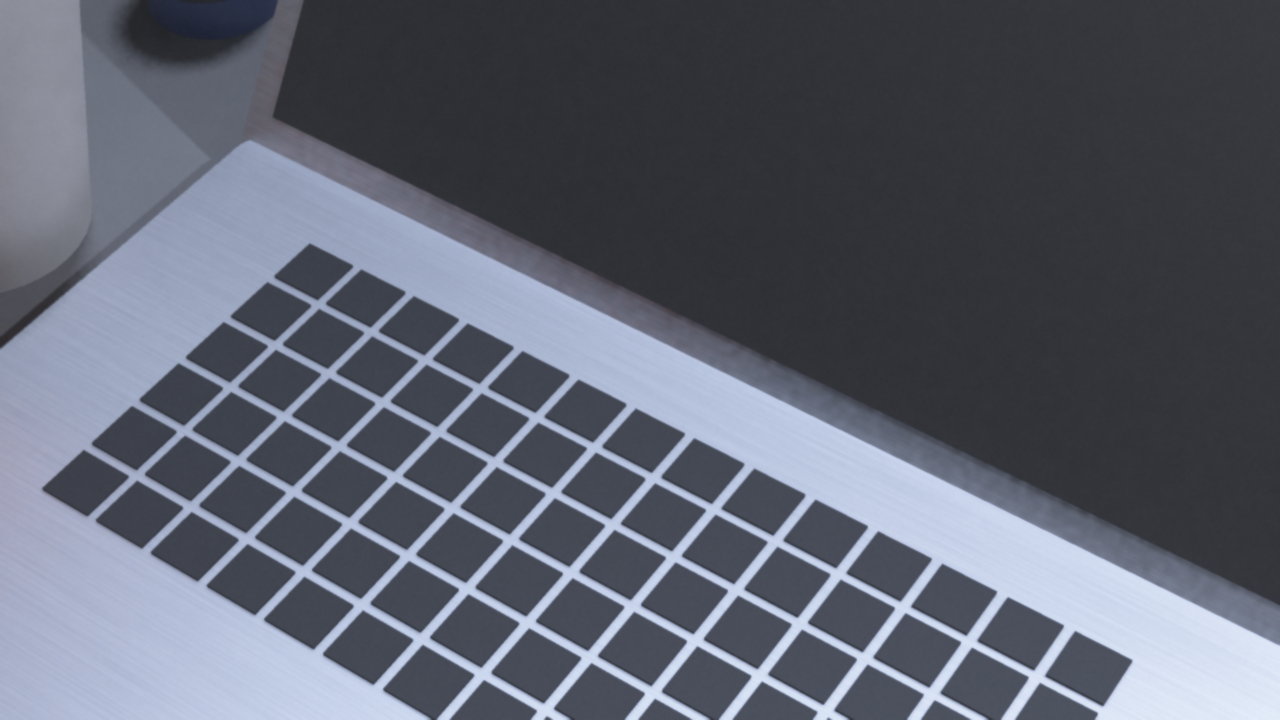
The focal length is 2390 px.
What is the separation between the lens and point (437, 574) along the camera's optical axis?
2.010 feet

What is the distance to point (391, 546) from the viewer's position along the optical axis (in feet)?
2.03

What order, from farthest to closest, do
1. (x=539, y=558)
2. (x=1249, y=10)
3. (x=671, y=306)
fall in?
(x=671, y=306)
(x=539, y=558)
(x=1249, y=10)

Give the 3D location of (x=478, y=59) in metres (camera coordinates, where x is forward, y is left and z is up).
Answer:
(0.682, 0.046, 0.086)

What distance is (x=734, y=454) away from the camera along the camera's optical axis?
2.101 feet

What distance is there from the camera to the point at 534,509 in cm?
62.7

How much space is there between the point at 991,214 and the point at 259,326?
20.7cm

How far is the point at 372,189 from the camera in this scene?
27.81 inches

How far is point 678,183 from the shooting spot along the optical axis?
65.7cm

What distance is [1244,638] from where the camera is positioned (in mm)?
600

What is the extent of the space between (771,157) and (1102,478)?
0.12 m

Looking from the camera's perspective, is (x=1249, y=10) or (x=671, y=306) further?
(x=671, y=306)

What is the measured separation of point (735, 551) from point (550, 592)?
0.05 meters

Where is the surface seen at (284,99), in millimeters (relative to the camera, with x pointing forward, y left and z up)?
(716, 106, 78)

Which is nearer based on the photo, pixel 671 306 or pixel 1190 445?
pixel 1190 445

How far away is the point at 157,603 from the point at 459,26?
0.19 m

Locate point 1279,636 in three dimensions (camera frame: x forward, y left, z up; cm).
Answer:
(59.8, -16.0, -6.9)

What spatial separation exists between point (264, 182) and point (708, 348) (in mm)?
149

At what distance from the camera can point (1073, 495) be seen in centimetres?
61.7

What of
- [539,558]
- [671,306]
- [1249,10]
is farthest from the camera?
[671,306]

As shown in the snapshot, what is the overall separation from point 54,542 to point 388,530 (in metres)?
0.09

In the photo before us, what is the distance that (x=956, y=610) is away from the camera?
0.60 meters
